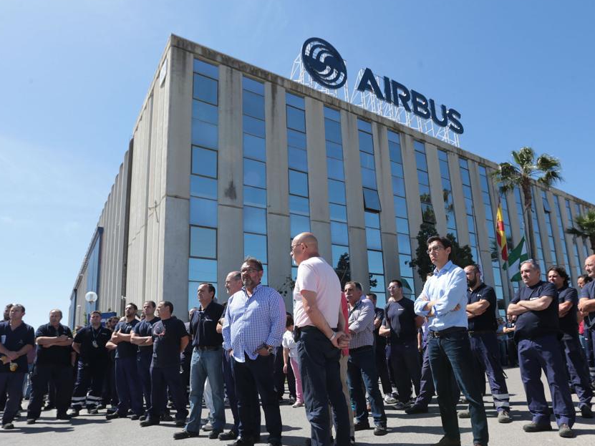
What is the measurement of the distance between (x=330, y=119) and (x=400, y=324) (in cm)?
1919

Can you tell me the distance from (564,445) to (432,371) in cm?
140

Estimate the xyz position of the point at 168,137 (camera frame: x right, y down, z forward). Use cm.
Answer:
(-517, -345, 1917)

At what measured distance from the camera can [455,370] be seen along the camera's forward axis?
13.0 ft

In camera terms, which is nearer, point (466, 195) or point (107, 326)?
point (107, 326)

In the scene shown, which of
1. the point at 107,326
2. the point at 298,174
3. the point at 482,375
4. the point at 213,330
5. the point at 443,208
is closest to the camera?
the point at 482,375

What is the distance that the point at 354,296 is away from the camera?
6733mm

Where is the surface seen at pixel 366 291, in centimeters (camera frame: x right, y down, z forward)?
(352, 350, 2315)

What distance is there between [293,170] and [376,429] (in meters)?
17.9

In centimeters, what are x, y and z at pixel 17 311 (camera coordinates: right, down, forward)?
(-471, 149, 819)

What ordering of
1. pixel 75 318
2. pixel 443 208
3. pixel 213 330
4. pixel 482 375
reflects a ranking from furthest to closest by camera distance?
pixel 75 318 > pixel 443 208 > pixel 213 330 > pixel 482 375

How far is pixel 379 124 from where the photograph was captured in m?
27.1

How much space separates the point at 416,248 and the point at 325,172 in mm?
7029

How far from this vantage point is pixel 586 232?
29220mm

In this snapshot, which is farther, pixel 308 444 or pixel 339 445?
pixel 308 444

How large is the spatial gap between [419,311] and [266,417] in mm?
1919

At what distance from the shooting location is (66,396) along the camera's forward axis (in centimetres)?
874

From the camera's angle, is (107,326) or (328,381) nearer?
(328,381)

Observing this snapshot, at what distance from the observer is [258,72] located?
22783mm

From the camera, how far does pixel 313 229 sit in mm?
21837

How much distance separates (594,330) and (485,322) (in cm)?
143

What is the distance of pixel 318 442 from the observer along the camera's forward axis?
355cm

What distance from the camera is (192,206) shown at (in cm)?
1913
